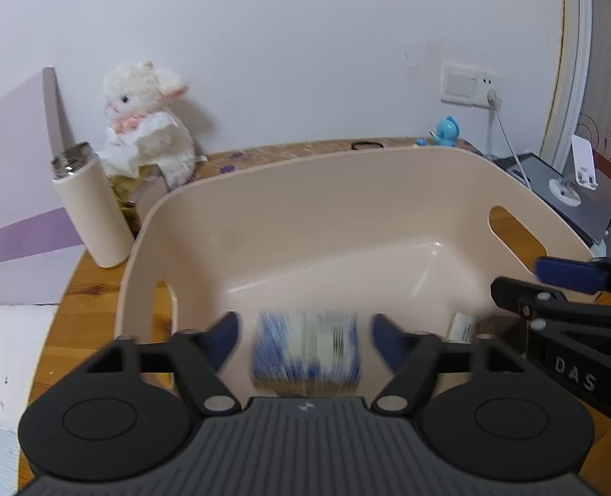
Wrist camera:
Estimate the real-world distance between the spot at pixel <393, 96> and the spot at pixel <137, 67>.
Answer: 46.8 cm.
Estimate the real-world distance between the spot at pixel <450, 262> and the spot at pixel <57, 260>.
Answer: 75.6 cm.
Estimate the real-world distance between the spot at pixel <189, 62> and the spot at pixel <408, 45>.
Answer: 40.7 cm.
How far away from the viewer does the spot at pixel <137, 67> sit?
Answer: 33.6 cm.
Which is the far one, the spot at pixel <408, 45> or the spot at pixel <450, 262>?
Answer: The spot at pixel <408, 45>.
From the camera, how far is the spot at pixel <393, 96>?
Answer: 51.0 cm.
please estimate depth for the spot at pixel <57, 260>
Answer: 49.7 cm.
